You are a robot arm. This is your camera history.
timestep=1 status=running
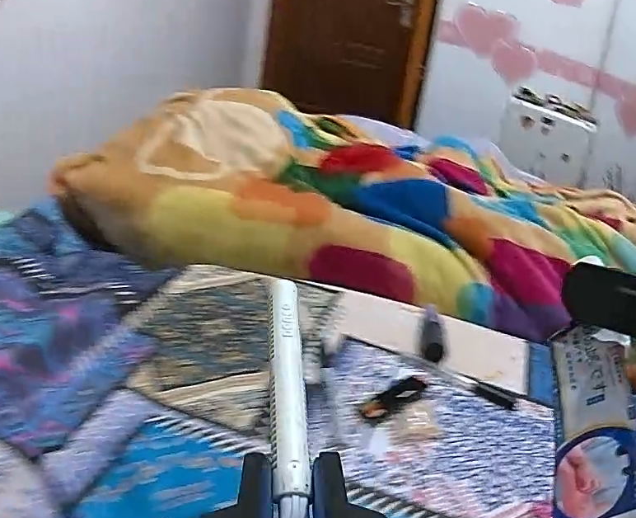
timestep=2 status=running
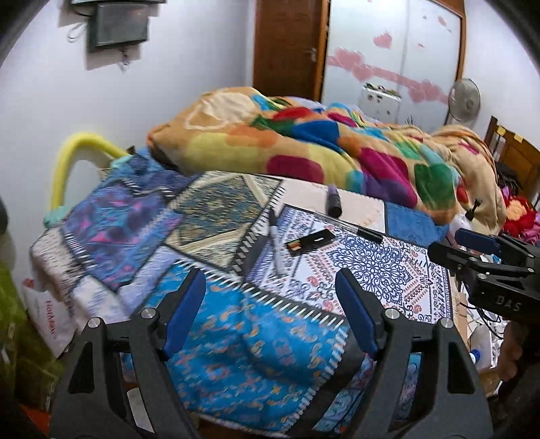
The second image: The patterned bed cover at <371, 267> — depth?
About 0.28 metres.

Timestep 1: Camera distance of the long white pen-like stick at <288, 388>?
Roughly 0.14 metres from the viewpoint.

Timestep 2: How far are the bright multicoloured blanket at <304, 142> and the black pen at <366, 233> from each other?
Around 0.29 metres.

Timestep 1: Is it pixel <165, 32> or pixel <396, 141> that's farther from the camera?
Pixel <165, 32> is the more distant one.

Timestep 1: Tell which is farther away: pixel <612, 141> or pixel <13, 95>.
That would be pixel <612, 141>.

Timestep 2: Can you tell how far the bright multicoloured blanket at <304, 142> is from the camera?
That's 0.50 metres.

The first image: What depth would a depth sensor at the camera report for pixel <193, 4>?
2.11 metres, roughly.

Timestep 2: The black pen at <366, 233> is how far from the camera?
Approximately 0.32 metres.

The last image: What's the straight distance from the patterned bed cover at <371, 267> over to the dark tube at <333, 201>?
It comes to 0.13 metres.

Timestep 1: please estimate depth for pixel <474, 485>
0.35 metres from the camera.

